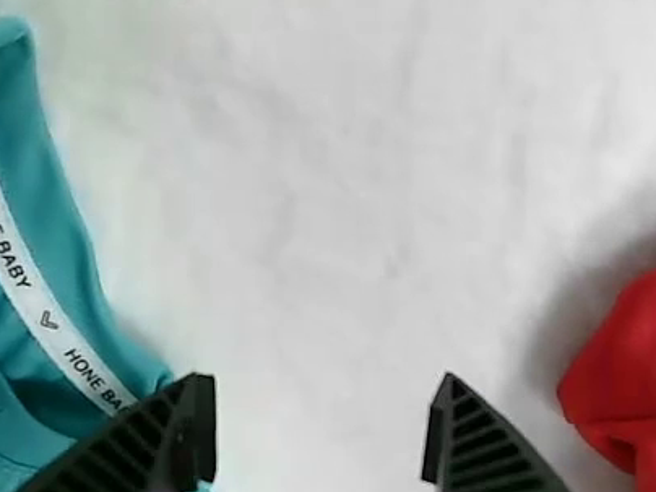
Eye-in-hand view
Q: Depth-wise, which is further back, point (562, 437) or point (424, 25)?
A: point (562, 437)
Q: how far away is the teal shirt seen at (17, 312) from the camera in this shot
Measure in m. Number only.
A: 0.178
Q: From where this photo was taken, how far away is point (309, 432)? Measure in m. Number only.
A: 0.208
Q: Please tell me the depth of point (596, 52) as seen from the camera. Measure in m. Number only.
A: 0.181
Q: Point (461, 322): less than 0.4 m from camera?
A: yes
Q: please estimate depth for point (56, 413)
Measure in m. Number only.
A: 0.189
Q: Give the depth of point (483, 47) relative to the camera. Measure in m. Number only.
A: 0.177
